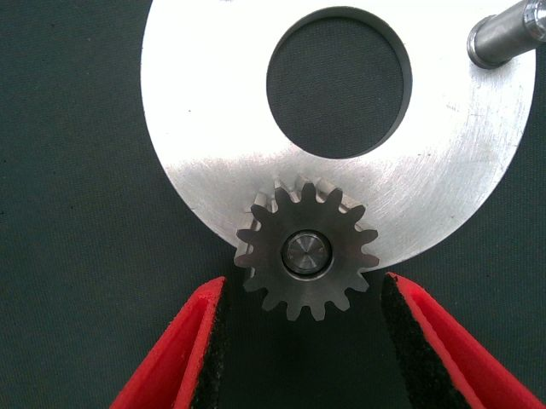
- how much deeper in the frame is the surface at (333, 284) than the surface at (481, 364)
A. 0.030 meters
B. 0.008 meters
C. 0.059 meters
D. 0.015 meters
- A
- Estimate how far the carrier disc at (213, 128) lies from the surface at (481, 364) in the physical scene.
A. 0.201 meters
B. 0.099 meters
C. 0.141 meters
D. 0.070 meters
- B
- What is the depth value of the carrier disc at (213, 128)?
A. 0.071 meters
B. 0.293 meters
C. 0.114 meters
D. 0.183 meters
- C
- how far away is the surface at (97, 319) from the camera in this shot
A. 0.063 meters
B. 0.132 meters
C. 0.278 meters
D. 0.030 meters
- B
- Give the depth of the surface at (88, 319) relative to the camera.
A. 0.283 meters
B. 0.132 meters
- B
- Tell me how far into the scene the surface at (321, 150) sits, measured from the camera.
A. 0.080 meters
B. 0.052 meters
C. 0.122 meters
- C
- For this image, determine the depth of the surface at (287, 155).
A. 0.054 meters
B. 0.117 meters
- B
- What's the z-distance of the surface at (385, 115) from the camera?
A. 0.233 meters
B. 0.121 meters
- B
